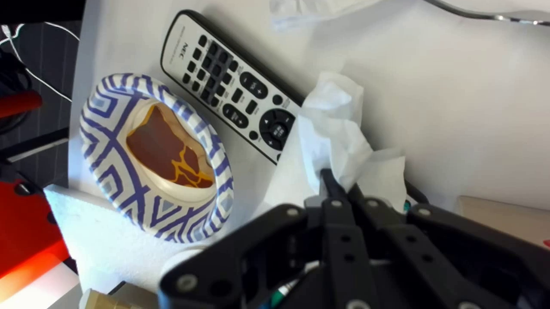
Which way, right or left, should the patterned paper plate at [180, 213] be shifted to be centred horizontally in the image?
right

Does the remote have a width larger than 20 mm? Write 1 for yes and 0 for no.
1

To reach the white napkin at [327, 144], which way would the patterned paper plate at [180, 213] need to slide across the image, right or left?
right

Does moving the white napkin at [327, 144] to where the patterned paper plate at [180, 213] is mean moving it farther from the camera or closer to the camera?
farther

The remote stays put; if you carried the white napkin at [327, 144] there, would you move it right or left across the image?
left

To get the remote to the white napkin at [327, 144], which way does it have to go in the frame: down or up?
down

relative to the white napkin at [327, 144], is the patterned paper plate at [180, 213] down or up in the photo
down

